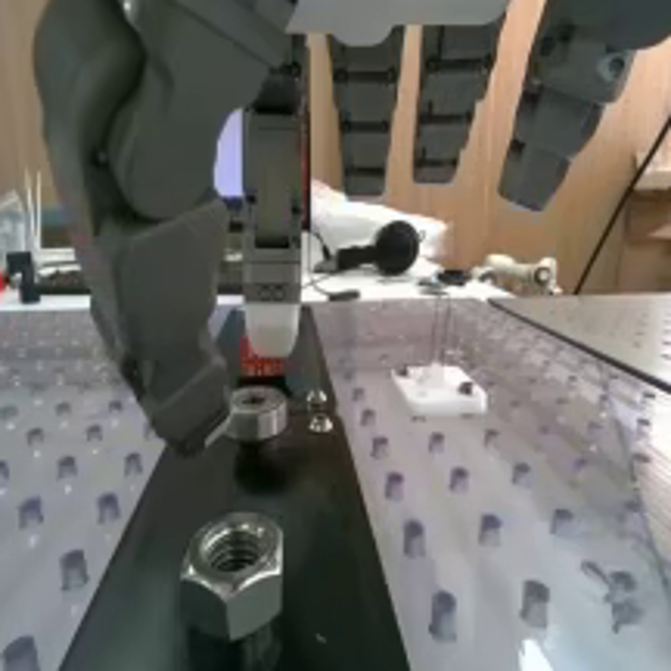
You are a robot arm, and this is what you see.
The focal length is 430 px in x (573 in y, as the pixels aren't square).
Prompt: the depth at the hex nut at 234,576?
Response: approx. 7.6 centimetres

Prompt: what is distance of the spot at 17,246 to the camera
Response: approx. 101.8 centimetres

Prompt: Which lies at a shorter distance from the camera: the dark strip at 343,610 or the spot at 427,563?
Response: the dark strip at 343,610

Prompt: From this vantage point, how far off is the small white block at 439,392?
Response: approx. 20.2 centimetres

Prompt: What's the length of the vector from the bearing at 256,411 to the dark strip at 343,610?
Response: approx. 6.1 centimetres

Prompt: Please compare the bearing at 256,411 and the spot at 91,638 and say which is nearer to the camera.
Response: the spot at 91,638

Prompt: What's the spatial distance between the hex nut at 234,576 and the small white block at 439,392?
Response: approx. 14.4 centimetres

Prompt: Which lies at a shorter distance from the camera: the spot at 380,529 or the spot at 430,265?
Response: the spot at 380,529

